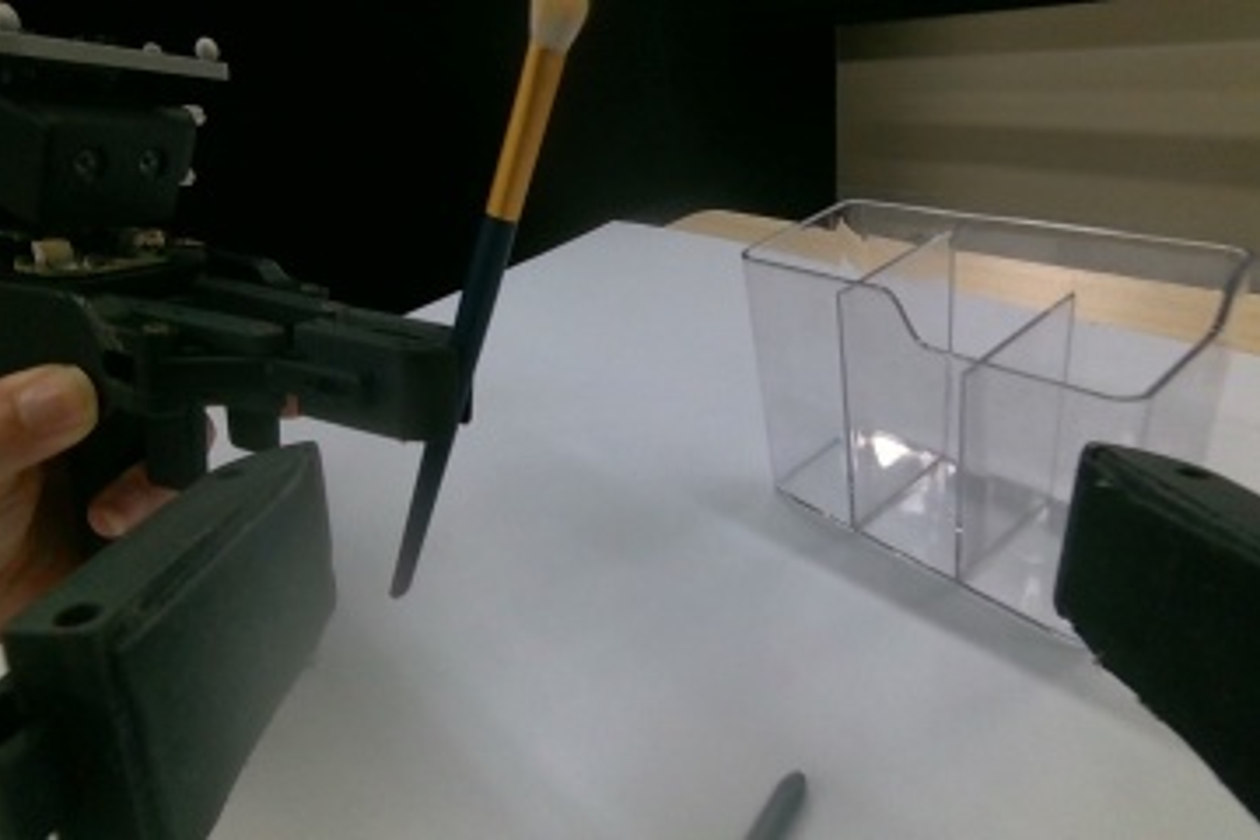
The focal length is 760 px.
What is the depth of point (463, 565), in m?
0.304
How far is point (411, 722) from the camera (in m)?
0.243
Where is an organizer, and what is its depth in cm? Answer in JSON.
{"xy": [974, 372], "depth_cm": 19.9}
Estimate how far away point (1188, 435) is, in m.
0.196
